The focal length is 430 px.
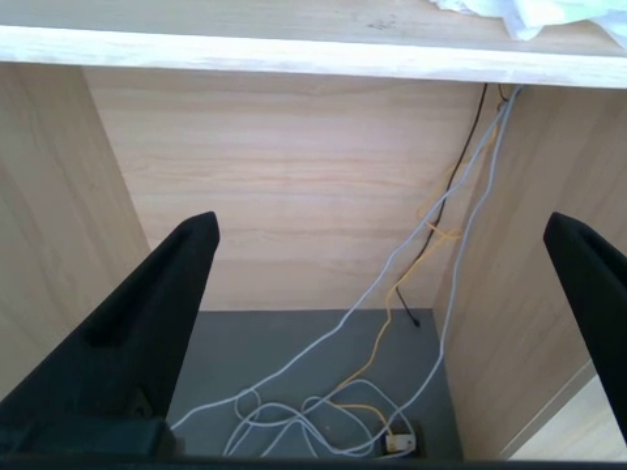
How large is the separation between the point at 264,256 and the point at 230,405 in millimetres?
388

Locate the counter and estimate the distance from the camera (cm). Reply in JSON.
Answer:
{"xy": [263, 52], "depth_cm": 22.6}

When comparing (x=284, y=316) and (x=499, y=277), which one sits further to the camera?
(x=284, y=316)

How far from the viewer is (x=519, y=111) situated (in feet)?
2.447

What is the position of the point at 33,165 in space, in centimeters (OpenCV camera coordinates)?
(-40.7, -10.1, 67.0)

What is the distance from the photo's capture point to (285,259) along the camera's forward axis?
3.736ft

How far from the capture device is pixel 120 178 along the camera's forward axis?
941 millimetres

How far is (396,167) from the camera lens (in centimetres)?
92.7

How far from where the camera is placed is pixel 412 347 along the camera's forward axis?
118.5 centimetres

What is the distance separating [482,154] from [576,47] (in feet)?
2.206

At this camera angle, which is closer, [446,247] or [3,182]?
[3,182]

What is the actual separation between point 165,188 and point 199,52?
794 millimetres

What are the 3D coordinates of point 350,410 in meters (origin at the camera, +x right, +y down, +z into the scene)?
(0.097, 0.453, 1.091)

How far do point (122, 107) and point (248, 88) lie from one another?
0.791ft

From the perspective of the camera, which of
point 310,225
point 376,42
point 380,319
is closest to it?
point 376,42

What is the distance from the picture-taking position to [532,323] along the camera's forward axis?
707 mm

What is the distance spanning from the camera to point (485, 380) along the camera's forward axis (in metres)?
0.895

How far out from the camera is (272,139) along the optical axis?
2.907 ft
